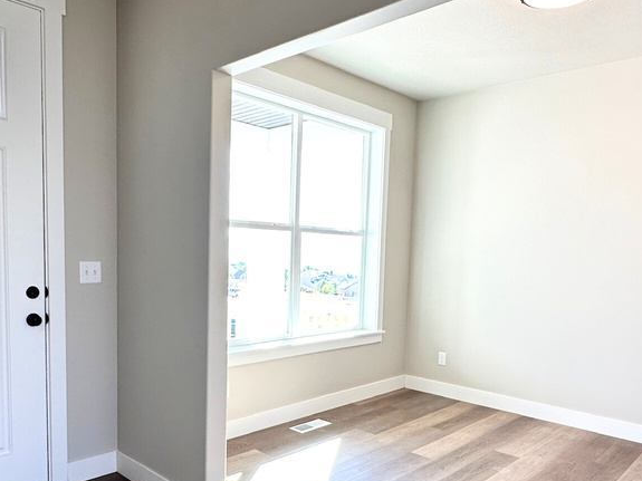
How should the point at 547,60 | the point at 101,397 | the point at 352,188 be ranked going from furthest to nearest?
the point at 352,188 > the point at 547,60 > the point at 101,397

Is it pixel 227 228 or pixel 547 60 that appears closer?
pixel 227 228

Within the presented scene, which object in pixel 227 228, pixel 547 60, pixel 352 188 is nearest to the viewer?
pixel 227 228

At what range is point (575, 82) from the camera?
13.9 feet

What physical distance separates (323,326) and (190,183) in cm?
231

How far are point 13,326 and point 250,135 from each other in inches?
81.7

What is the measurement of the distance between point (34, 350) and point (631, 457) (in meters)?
3.79

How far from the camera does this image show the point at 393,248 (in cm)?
498

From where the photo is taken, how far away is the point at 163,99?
8.76 ft

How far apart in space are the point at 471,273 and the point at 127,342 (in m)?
3.08

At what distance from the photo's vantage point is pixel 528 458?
11.0 feet

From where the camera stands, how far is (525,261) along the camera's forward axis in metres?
4.42

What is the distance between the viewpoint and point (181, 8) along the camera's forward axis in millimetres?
2593

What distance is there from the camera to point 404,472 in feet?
9.95

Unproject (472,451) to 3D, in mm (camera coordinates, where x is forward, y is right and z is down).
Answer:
(3419, 1022, 1435)

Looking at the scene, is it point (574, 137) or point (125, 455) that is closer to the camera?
point (125, 455)

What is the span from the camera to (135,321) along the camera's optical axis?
9.30ft

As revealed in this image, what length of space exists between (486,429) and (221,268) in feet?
8.59

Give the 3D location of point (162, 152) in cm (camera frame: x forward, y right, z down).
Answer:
(268, -81, -43)

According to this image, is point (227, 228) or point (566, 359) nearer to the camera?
point (227, 228)

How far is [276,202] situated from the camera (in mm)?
4018

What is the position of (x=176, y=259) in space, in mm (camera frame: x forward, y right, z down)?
(2566, -721, 104)

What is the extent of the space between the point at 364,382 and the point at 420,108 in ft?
8.69
